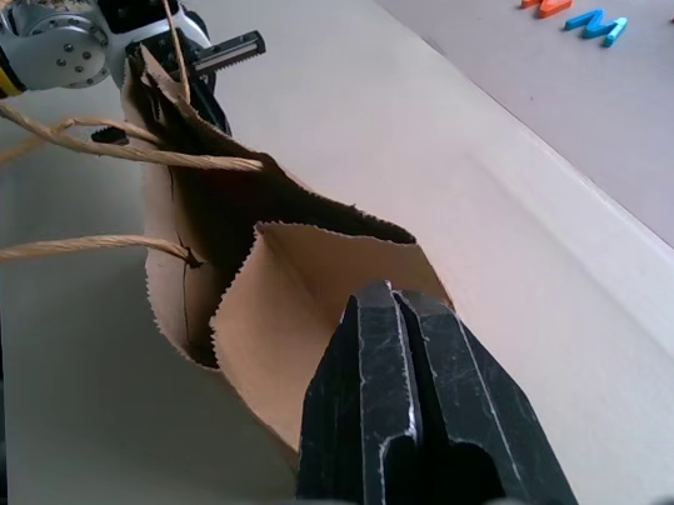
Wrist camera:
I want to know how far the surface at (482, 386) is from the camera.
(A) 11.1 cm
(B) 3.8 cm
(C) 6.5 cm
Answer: (C)
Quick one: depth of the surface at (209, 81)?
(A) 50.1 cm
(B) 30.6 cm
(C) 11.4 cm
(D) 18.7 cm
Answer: (B)
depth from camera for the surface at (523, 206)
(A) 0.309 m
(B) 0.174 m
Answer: (A)
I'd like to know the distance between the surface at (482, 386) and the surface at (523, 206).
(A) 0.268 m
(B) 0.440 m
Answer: (A)
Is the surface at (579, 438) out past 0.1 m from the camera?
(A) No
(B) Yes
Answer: (B)
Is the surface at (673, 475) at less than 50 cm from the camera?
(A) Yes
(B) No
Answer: (A)
